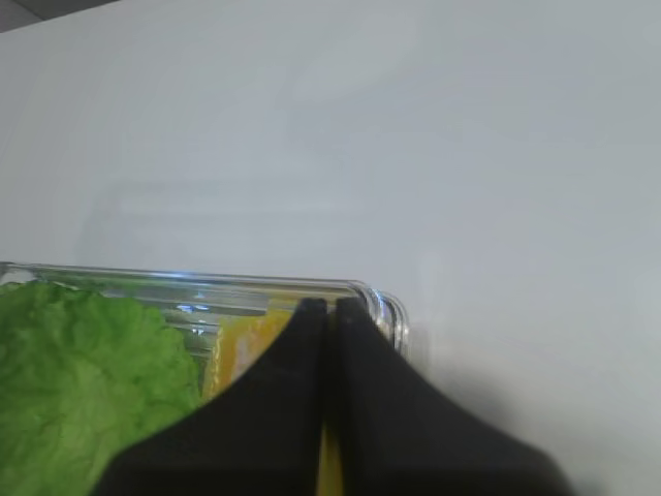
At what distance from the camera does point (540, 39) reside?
21.9cm

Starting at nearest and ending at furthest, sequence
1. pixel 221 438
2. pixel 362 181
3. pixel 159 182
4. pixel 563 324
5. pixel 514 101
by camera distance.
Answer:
pixel 221 438, pixel 563 324, pixel 514 101, pixel 362 181, pixel 159 182

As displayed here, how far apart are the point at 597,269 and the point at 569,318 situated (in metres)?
0.021

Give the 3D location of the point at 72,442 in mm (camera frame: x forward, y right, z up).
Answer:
(226, -116, -94)

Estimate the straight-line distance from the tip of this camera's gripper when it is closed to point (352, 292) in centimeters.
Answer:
2.5

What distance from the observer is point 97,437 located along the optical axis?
224mm

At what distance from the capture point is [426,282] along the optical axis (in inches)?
8.39

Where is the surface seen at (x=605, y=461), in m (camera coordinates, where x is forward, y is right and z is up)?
(0.170, 0.091, -0.076)

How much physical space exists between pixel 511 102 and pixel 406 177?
54 mm

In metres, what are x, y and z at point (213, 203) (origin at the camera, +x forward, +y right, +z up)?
(0.279, -0.066, 0.016)

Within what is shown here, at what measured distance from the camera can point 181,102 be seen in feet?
1.028

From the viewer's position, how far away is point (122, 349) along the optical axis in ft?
0.765

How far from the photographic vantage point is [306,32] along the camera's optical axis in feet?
0.923

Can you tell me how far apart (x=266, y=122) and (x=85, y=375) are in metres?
0.155

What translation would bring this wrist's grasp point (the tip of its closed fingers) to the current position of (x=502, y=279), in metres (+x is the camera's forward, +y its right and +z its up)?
(0.077, 0.067, 0.007)

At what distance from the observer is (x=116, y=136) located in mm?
333

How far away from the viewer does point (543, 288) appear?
0.630ft

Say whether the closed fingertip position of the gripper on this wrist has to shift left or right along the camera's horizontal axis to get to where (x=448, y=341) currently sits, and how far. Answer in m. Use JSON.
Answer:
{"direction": "right", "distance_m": 0.047}

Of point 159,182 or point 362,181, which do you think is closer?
point 362,181

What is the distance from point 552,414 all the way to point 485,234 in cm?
7.1

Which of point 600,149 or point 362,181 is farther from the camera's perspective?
point 362,181

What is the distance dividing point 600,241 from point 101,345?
0.219 meters

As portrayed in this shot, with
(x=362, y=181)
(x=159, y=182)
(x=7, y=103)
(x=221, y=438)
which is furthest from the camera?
(x=7, y=103)

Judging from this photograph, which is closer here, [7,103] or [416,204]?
[416,204]

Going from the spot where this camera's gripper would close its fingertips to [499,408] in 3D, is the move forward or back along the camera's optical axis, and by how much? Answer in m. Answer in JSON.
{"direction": "forward", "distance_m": 0.066}

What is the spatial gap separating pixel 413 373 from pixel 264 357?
0.085ft

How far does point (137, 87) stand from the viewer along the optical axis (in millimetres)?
337
